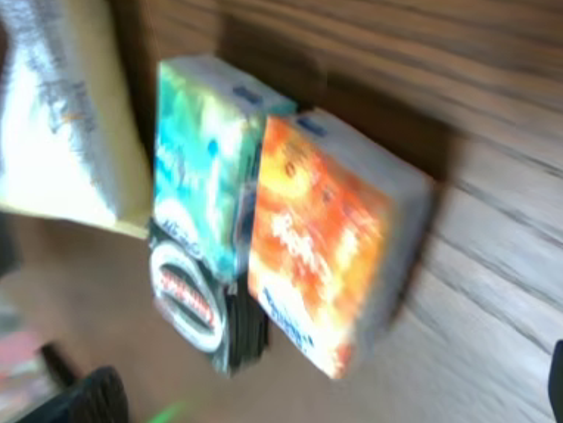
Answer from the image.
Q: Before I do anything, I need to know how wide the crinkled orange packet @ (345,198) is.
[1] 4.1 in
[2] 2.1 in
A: 2
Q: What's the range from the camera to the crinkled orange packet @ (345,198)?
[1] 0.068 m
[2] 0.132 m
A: 2
